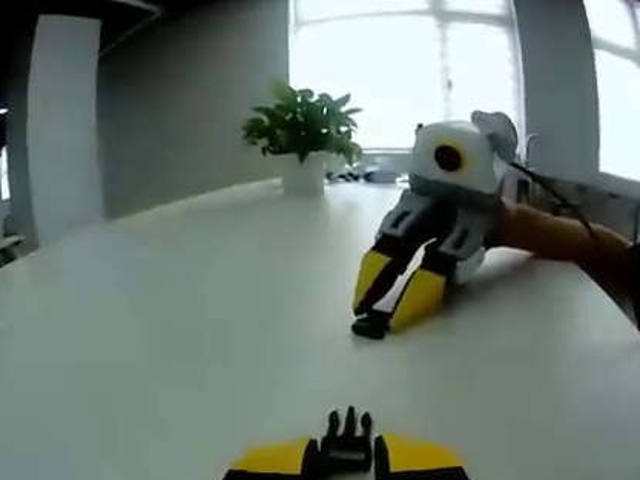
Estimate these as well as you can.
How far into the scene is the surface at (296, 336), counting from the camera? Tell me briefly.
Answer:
Around 20.6 centimetres.
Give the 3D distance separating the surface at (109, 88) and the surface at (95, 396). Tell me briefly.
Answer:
Around 422.4 centimetres.
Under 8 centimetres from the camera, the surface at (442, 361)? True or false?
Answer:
false
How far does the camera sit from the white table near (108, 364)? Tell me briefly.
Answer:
I'd say 16.6 centimetres.
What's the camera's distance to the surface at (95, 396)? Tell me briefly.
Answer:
It's roughly 13.4 centimetres from the lens.
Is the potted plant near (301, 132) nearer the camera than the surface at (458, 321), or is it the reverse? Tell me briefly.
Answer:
Looks like the surface at (458, 321).
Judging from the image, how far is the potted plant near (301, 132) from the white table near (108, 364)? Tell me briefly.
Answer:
Roughly 97.2 centimetres.
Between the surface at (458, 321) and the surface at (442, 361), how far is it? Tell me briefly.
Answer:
Just about 5.4 centimetres.
